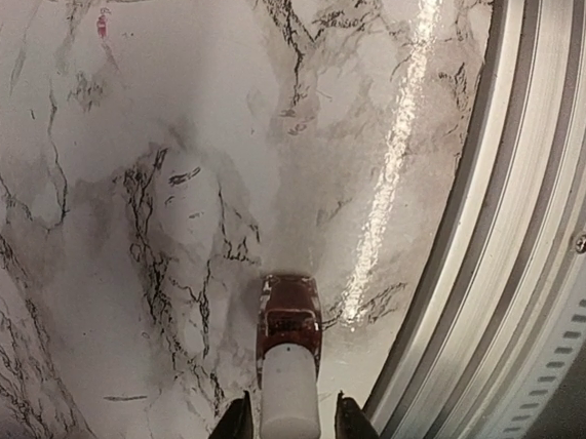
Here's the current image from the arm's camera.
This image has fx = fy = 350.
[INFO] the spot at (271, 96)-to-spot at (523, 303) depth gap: 1.0 in
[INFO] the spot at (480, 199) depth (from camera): 5.0 in
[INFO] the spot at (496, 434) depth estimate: 6.6 in
